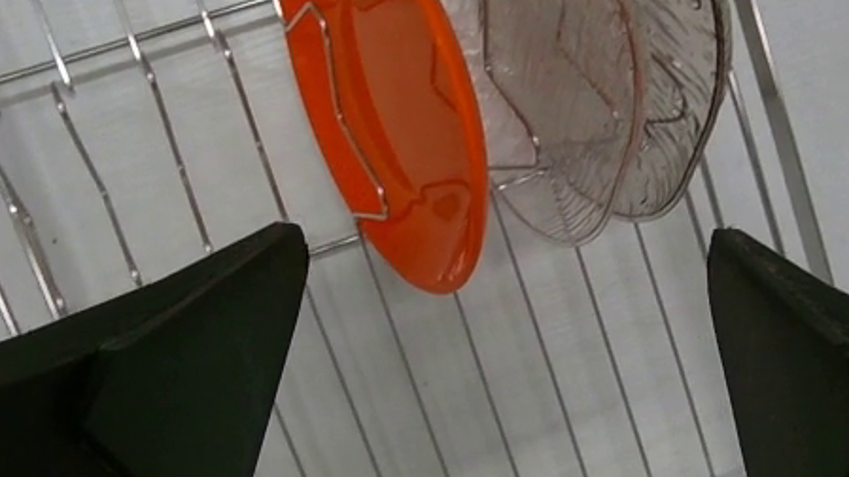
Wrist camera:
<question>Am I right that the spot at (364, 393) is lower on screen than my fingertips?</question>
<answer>yes</answer>
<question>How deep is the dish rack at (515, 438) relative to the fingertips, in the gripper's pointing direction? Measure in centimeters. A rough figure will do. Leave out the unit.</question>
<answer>5</answer>
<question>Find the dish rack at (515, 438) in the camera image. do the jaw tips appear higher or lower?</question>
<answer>higher</answer>
